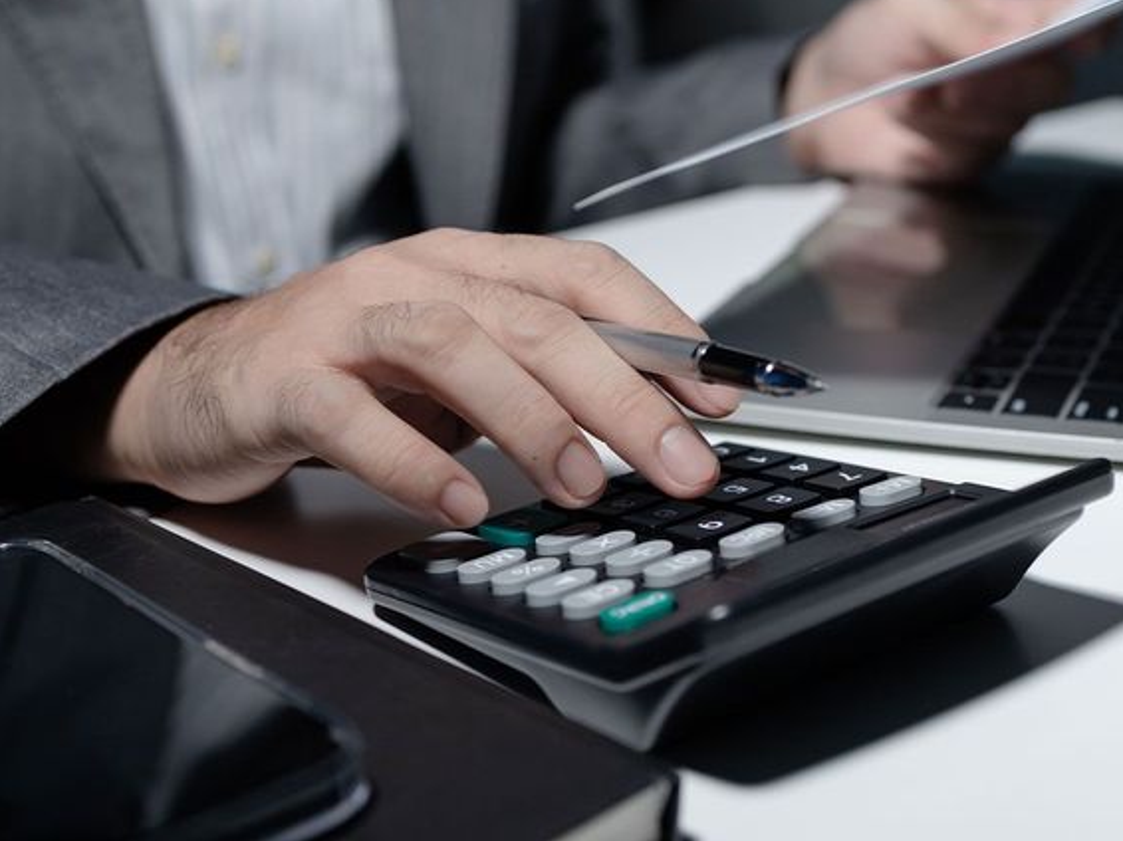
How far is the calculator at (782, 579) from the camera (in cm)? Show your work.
Opposite edges: (462, 664), (1112, 466)
Real span ≈ 15.4 cm
Span in pixels = √((1112 − 462)² + (664 − 466)²) = 679 px
Focal length ≈ 1560 px
Distance from the camera = focal length × real span / span in pixels = 1560 × 15.4 / 679 = 35.4 cm
